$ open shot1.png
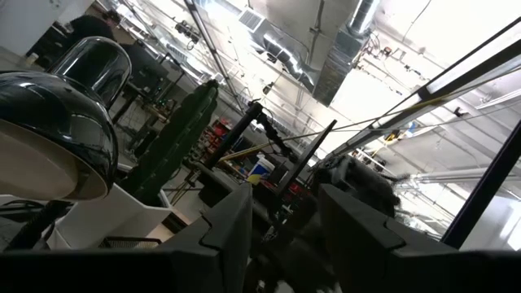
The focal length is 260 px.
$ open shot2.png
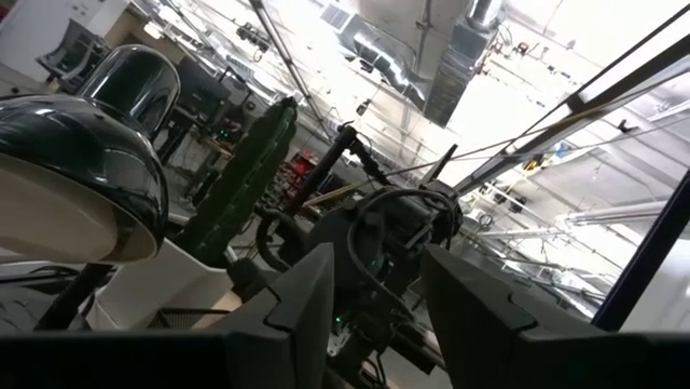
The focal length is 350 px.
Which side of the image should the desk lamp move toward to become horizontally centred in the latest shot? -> right
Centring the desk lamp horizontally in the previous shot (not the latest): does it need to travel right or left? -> right
